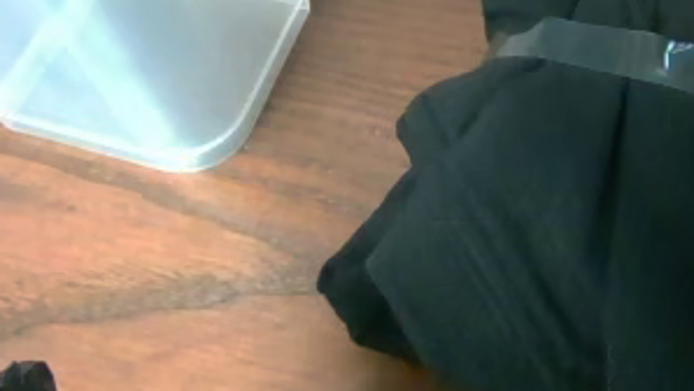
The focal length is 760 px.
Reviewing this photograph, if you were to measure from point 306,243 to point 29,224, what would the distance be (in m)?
0.08

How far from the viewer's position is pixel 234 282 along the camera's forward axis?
0.20 meters

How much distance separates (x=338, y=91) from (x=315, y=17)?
3.0cm

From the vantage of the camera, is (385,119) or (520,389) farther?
(385,119)

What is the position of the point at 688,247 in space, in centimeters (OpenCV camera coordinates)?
(7.1, 1.1, 15.1)

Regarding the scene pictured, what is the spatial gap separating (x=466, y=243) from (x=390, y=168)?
0.06 metres

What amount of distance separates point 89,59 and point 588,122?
109 mm

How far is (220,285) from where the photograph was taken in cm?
20.3

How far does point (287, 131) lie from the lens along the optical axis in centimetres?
22.1

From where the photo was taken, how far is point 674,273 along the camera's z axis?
0.491ft

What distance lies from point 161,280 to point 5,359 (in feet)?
0.14

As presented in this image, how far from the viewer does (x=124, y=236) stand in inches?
8.38

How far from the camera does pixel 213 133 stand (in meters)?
0.21

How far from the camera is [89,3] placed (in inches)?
5.99

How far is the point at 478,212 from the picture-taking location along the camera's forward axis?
0.514ft

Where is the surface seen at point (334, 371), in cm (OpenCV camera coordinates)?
(-0.2, 4.3, 18.9)

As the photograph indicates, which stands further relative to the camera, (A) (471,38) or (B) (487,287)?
(A) (471,38)

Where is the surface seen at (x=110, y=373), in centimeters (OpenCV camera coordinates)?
(-5.7, 4.4, 19.6)

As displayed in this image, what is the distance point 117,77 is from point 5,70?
3.4 cm

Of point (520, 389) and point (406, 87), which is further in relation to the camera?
point (406, 87)

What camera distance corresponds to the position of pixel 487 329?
15.3 centimetres

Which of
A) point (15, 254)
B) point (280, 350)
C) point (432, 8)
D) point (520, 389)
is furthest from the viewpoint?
point (432, 8)

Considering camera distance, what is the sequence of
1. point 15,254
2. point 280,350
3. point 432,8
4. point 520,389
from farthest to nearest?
point 432,8 > point 15,254 > point 280,350 > point 520,389
